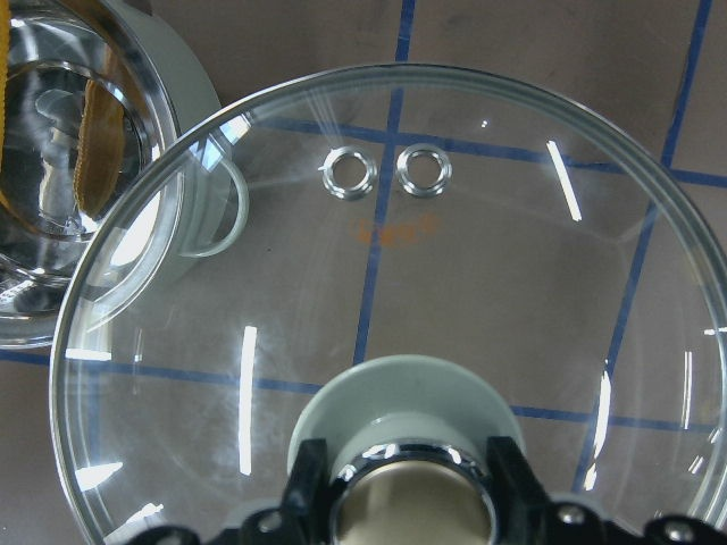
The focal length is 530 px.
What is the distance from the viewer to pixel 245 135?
0.190 meters

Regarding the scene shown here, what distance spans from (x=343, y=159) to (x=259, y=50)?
0.577ft

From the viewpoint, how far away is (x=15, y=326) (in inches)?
13.61

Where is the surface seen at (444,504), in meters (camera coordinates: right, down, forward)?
(0.018, 0.056, 0.124)

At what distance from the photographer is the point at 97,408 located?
19.5cm

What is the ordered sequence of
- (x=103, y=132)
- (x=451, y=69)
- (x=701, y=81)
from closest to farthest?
(x=451, y=69)
(x=103, y=132)
(x=701, y=81)

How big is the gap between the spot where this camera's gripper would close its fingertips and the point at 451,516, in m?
0.037

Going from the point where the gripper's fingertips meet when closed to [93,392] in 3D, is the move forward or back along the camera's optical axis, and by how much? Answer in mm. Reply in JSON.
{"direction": "forward", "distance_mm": 34}

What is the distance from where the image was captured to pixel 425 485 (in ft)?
0.411

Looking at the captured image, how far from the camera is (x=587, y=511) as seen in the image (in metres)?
0.110

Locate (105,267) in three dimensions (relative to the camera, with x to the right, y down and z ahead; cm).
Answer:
(-9.2, -0.1, 18.3)

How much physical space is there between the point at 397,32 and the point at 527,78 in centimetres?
11.3

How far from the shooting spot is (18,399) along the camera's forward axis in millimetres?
491

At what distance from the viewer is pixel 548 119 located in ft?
0.579

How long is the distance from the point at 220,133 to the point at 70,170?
28.4cm

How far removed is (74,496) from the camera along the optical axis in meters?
0.184

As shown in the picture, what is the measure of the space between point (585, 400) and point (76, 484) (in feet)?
1.400

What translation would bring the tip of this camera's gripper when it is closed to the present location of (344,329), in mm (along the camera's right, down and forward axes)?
(-32, -10, 274)

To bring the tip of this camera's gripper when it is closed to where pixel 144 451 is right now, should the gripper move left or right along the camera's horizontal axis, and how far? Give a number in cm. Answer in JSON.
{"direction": "left", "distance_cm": 10.2}

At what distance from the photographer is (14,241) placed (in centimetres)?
40.1

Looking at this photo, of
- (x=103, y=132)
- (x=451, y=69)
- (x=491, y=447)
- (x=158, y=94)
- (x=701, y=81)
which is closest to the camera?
(x=491, y=447)

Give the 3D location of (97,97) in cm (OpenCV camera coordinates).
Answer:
(-20.1, -12.7, 38.6)

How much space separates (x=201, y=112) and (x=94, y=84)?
10.0cm

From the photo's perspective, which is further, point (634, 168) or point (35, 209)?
point (35, 209)

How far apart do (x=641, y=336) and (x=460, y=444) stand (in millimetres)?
375

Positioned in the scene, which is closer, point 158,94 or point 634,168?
point 634,168

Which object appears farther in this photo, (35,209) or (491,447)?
(35,209)
